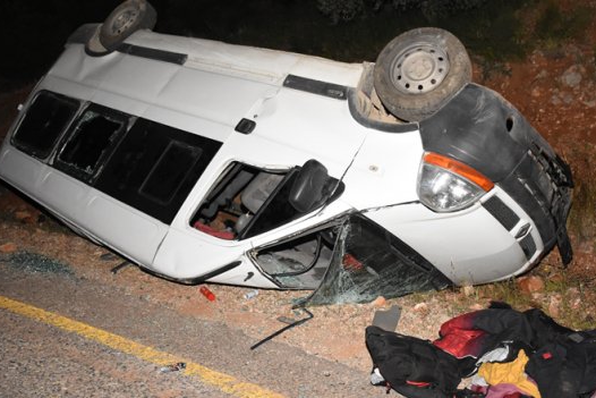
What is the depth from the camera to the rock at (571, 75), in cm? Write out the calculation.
Opposite edges: (559, 76), (582, 76)
Actual span across the view ≈ 25.8 cm
Apparent span = 582 - 559 = 23 px
Focal length ≈ 680 px
Distance = focal length × actual span / apparent span = 680 × 25.8 / 23 = 762.8 cm
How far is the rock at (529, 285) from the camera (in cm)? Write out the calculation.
Opposite edges: (518, 284), (544, 284)
Actual span across the view ≈ 22.5 cm
Apparent span = 544 - 518 = 26 px
Distance = focal length × actual span / apparent span = 680 × 22.5 / 26 = 588.5 cm
